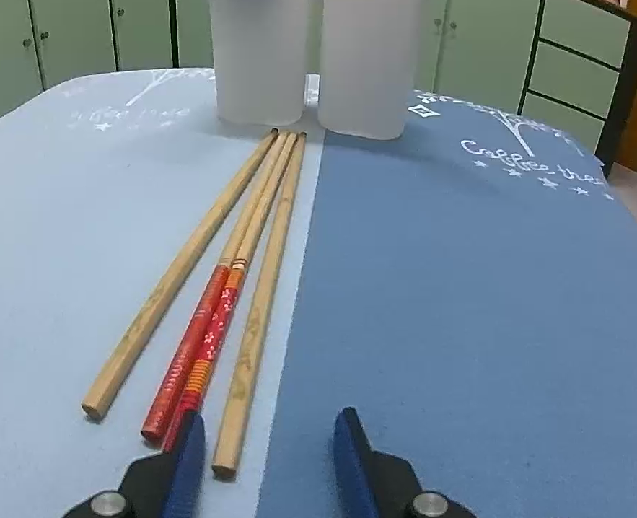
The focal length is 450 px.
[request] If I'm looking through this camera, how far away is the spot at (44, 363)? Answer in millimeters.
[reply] 133
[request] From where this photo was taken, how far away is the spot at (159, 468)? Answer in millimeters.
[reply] 83
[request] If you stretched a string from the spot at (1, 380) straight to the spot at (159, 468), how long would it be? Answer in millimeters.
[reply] 89
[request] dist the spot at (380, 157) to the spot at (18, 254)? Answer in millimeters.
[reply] 223
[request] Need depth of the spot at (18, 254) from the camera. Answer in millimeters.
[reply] 181
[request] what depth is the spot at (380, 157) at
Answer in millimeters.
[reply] 286
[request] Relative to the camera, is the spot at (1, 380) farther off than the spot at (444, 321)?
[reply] nope
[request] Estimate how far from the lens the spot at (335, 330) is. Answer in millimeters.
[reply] 161
